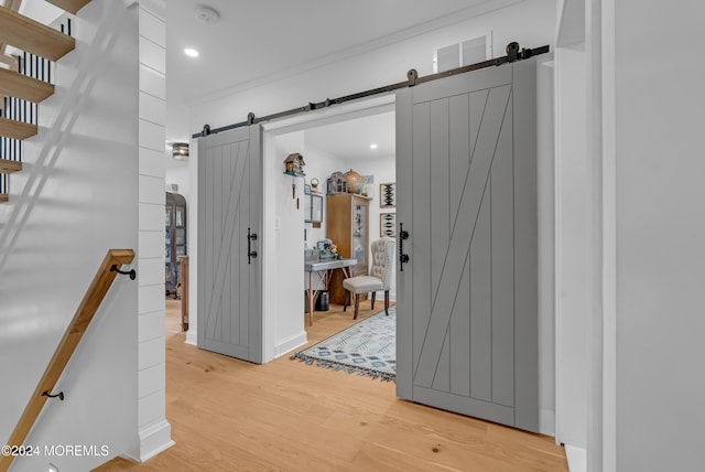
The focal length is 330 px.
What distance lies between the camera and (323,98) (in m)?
2.69

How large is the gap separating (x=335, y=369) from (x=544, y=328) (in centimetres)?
162

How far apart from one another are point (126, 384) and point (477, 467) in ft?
5.81

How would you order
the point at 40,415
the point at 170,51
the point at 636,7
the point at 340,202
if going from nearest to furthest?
the point at 636,7, the point at 40,415, the point at 170,51, the point at 340,202

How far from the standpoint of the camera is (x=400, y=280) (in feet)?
7.40

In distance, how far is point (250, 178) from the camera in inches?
116

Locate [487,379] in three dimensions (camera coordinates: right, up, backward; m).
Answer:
(0.79, -0.85, -1.96)

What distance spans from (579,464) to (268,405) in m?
1.72

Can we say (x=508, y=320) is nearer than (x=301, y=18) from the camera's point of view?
Yes

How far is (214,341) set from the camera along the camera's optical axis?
10.4ft

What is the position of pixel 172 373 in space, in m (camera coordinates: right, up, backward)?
(-1.46, -1.11, -2.70)

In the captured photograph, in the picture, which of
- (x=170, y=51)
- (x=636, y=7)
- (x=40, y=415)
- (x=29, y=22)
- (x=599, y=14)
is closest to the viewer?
(x=636, y=7)

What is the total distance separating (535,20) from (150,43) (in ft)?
7.00

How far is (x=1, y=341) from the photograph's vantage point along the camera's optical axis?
228 cm

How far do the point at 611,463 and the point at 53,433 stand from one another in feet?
8.48

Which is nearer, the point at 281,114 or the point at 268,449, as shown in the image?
the point at 268,449

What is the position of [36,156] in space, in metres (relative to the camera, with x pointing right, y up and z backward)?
(-1.95, 0.49, -2.06)

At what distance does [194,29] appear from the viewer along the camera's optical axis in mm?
2395

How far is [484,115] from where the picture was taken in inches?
78.1

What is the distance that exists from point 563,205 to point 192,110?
346 cm

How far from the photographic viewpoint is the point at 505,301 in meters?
1.93

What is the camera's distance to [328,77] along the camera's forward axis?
268cm

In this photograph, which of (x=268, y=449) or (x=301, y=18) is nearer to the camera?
(x=268, y=449)
